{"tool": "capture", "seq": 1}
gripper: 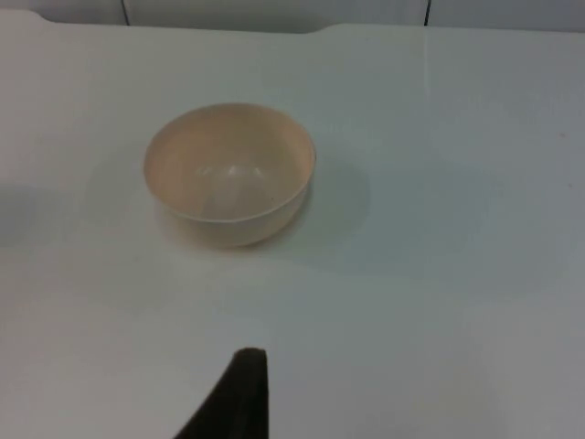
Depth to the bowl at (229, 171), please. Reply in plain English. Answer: Relative to the camera, the bowl at (229, 171) sits at a depth of 55 centimetres.
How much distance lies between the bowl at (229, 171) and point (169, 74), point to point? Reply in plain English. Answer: The vector from the bowl at (229, 171) to point (169, 74) has a length of 19 centimetres.
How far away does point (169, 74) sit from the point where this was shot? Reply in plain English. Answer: The z-distance from the camera to point (169, 74) is 66 centimetres.
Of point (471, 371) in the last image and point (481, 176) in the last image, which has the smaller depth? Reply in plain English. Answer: Looking at point (471, 371) in the last image and point (481, 176) in the last image, the camera sits closer to point (471, 371) in the last image.
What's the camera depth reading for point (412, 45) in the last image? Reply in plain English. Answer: The camera sees point (412, 45) in the last image at a depth of 70 centimetres.
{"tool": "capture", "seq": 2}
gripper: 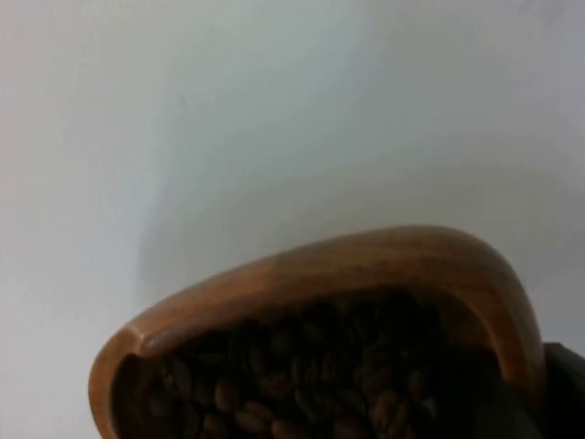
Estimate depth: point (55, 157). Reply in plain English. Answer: Point (55, 157) is at a depth of 17 centimetres.
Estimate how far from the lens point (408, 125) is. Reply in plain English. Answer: Seen from the camera, point (408, 125) lies at a depth of 15 centimetres.
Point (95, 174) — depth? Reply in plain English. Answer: The scene depth at point (95, 174) is 17 centimetres.
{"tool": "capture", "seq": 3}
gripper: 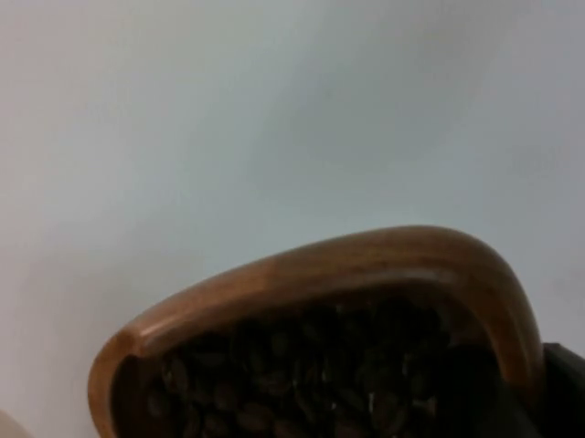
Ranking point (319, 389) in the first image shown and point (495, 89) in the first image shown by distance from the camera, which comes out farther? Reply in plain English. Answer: Out of point (319, 389) in the first image shown and point (495, 89) in the first image shown, the one further from the camera is point (495, 89) in the first image shown.
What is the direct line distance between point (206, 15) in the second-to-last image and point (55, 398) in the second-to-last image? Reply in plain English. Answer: The actual distance between point (206, 15) in the second-to-last image and point (55, 398) in the second-to-last image is close to 13 centimetres.
